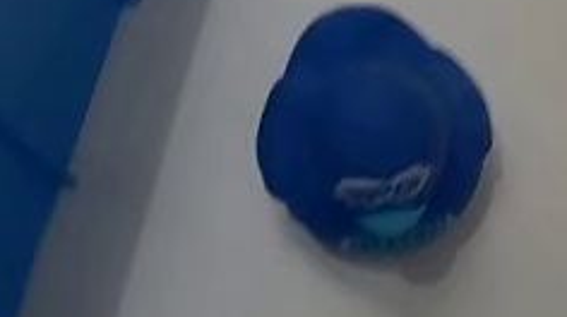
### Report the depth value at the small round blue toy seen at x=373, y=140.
0.166 meters

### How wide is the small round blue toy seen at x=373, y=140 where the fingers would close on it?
0.046 meters

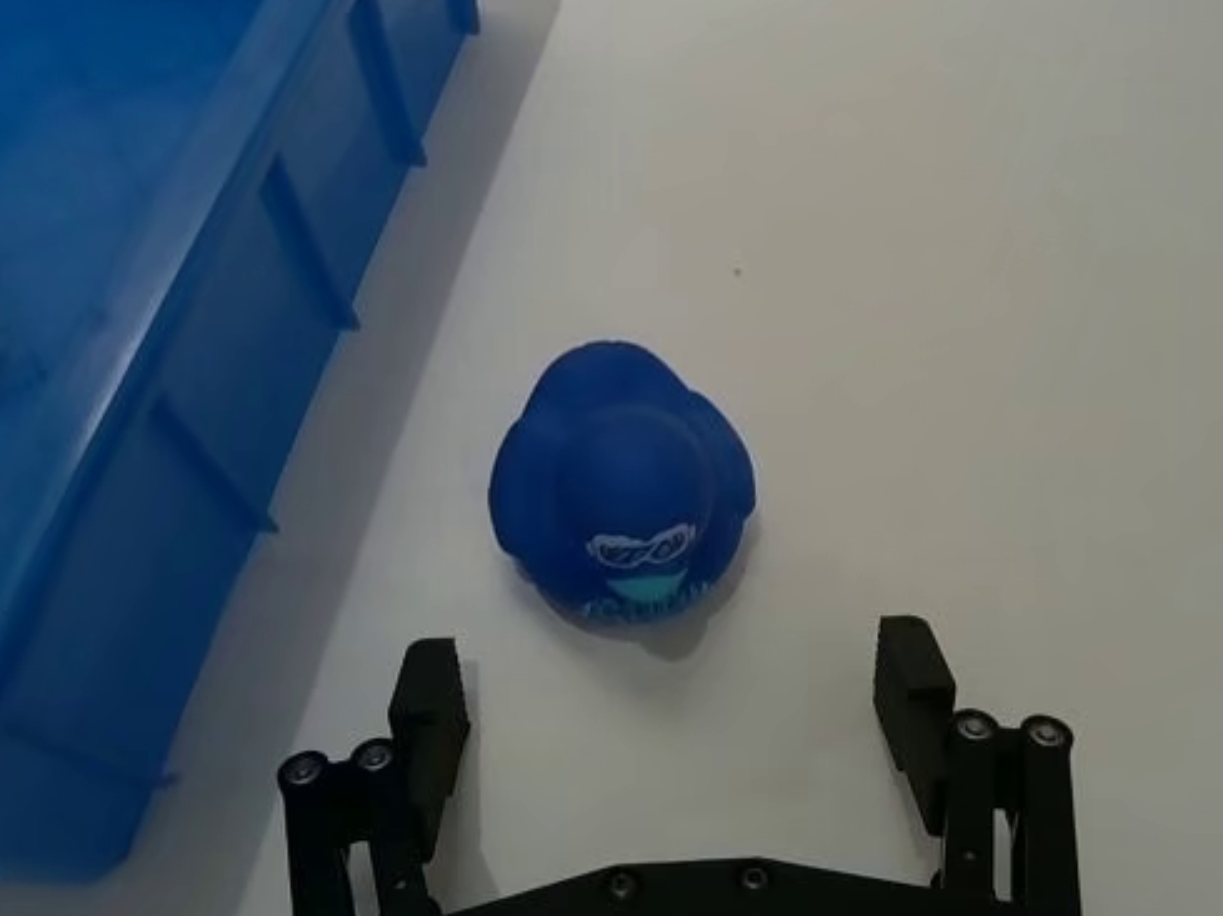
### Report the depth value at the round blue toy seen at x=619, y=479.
0.151 meters

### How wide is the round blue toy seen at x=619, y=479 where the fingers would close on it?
0.046 meters

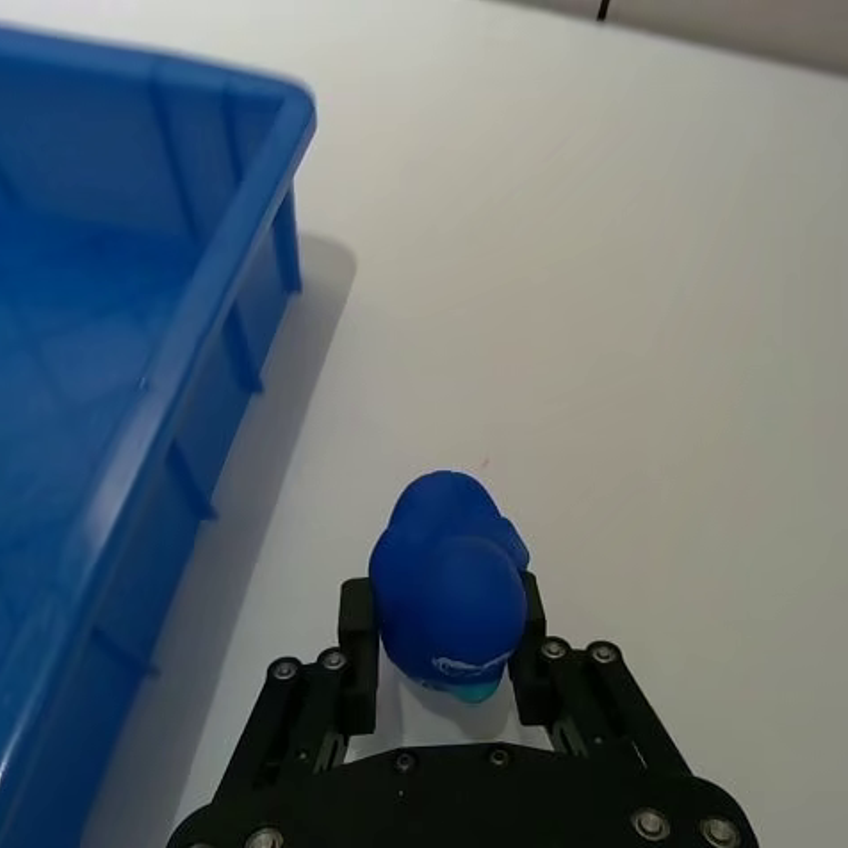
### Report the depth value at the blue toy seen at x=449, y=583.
0.148 meters

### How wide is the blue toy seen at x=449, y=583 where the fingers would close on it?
0.037 meters

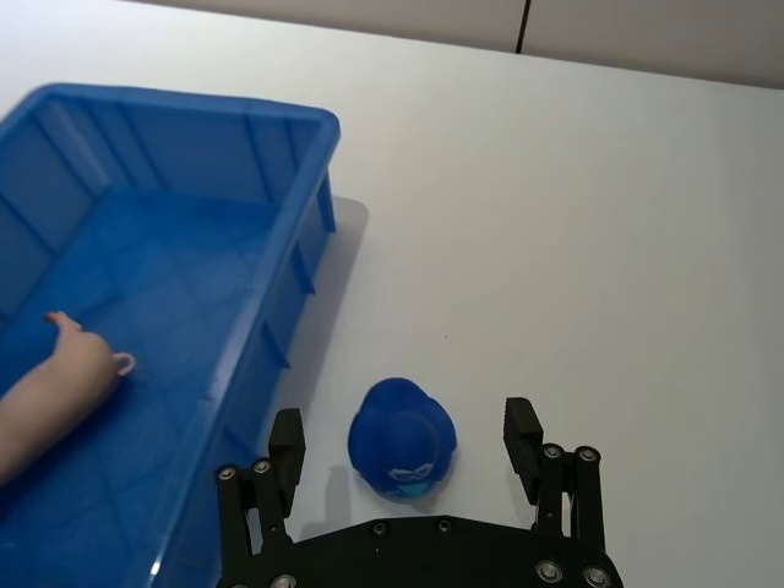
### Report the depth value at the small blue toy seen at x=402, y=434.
0.189 meters

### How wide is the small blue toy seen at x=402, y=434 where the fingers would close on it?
0.047 meters

